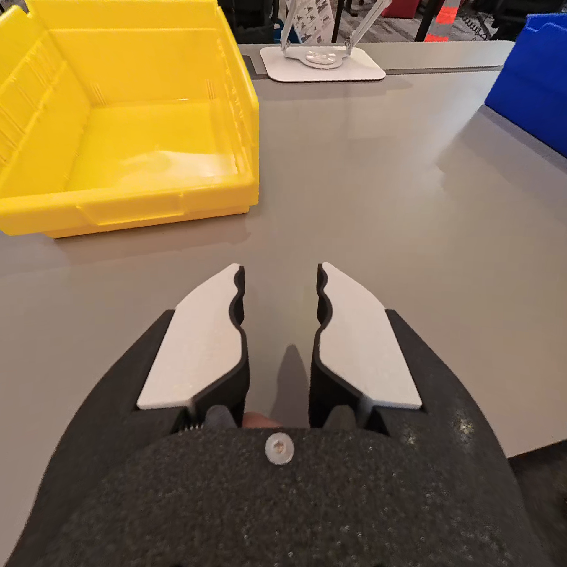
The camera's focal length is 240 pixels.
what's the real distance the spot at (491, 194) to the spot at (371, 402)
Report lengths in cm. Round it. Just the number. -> 35
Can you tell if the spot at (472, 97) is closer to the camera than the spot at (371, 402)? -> No.
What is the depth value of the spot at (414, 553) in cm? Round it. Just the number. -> 4
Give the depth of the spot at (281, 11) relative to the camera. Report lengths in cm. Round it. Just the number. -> 206
